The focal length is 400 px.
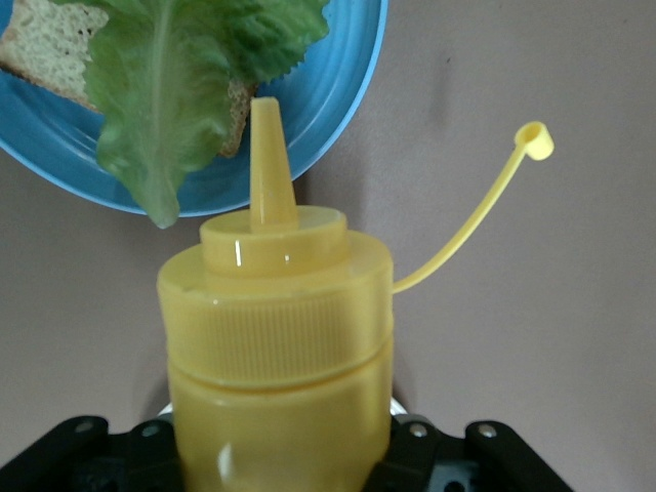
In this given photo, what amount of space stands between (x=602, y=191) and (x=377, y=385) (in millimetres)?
179

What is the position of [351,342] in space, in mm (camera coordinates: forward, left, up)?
(85, -4, -20)

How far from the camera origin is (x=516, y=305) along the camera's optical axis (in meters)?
0.263

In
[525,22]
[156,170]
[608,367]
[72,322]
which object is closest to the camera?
[156,170]

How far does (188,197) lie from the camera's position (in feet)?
0.652

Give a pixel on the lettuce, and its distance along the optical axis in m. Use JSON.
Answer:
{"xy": [175, 82], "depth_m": 0.167}

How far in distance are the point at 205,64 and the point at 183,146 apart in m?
0.036

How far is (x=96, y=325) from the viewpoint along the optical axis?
241 millimetres

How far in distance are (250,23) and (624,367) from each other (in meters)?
0.338

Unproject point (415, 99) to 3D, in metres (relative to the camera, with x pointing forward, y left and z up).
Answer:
(0.210, -0.045, 0.079)

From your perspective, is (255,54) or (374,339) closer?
(255,54)

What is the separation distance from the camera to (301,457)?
84 mm

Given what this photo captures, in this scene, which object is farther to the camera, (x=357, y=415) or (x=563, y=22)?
(x=563, y=22)

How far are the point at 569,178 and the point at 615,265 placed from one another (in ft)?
0.245

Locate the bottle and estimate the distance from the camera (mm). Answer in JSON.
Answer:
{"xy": [277, 338], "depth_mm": 77}

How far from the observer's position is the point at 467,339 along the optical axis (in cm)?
26.9

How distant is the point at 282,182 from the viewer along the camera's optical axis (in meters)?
0.088

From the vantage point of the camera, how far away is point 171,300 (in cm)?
8.0

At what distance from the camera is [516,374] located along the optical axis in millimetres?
285
